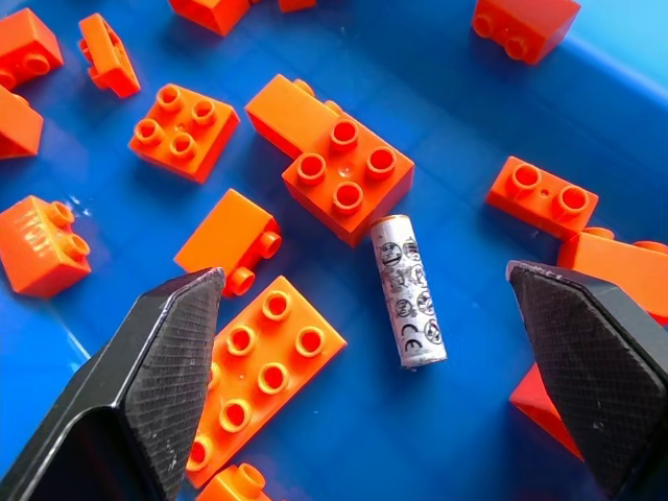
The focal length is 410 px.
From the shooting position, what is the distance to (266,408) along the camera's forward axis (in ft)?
0.41

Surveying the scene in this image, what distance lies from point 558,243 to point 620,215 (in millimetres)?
23

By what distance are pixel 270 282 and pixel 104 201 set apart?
8.0 centimetres

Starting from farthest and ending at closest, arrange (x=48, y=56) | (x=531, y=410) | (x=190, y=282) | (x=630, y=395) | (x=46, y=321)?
(x=48, y=56), (x=46, y=321), (x=531, y=410), (x=190, y=282), (x=630, y=395)

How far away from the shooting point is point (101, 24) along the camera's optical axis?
0.17 meters

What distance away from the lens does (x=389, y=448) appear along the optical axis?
0.419 ft

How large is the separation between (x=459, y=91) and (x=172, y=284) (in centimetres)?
13.3

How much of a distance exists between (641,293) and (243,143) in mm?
146

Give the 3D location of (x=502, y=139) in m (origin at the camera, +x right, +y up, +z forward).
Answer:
(0.065, 0.041, 0.153)

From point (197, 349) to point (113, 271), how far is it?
0.306 ft

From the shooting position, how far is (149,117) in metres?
0.17

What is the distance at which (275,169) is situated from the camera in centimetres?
16.3

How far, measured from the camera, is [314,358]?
12.8cm

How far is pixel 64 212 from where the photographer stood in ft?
0.53

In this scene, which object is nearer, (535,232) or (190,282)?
(190,282)

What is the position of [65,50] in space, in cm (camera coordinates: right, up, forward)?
(-12.5, 9.5, 19.3)

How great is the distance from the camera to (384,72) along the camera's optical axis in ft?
0.55

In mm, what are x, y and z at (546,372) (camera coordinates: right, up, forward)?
(46, -26, 86)

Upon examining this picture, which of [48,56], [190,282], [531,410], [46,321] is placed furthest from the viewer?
[48,56]

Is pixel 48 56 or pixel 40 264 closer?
pixel 40 264

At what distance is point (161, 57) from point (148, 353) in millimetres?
168

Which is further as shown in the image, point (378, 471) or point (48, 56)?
point (48, 56)

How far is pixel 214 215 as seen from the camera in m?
0.14
